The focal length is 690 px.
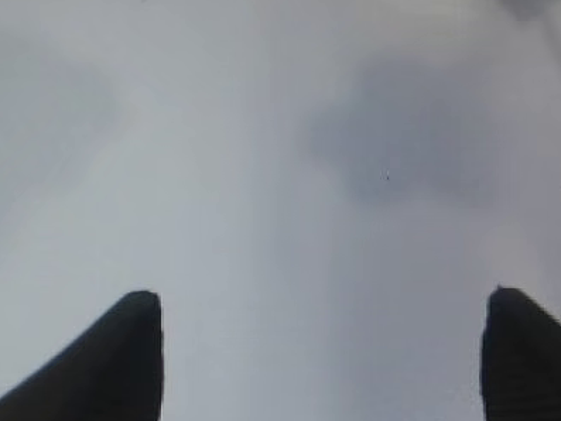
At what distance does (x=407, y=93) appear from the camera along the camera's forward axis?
30.9 centimetres

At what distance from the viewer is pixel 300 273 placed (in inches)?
11.87

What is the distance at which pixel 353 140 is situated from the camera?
1.004 feet

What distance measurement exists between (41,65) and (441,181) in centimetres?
18.0

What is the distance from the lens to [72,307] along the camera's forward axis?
0.959 ft

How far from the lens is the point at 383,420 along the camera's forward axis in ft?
0.993

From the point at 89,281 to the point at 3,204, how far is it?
4.7 cm

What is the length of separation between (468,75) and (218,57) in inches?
4.49

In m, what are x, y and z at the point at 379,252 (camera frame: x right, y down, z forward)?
(0.043, 0.018, 0.305)

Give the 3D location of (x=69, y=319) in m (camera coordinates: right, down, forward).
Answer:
(-0.085, 0.044, 0.292)

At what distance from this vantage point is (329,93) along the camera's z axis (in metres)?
0.306

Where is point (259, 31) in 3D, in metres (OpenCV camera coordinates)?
(-0.009, -0.079, 0.304)

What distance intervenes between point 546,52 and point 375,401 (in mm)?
176

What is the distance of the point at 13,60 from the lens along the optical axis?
0.963ft

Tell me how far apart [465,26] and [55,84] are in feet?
0.602

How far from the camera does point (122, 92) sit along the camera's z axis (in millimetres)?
297

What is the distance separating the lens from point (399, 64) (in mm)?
309

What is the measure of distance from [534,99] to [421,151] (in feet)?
0.197
